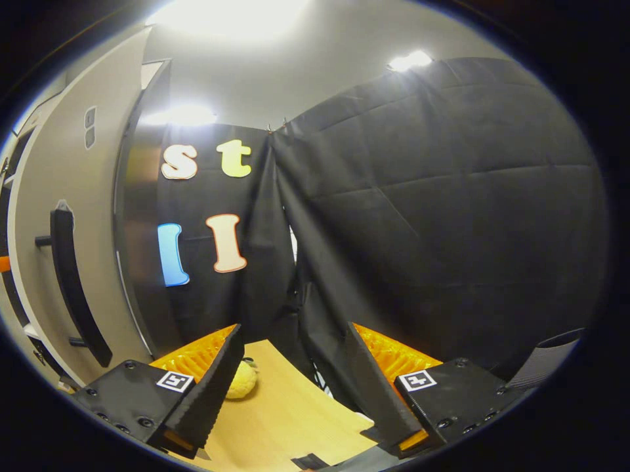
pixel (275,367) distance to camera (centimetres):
61
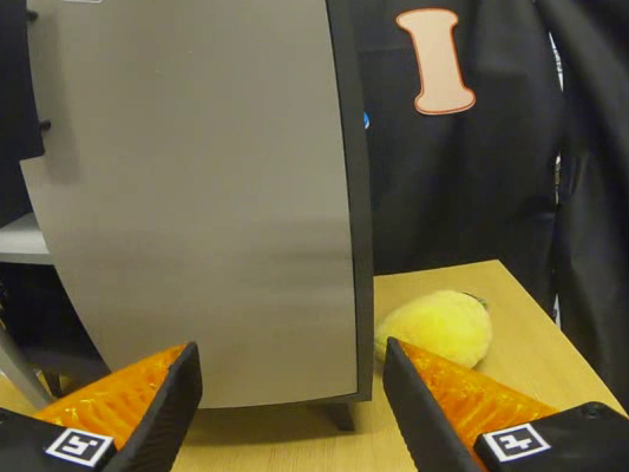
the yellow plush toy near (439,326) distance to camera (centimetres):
52
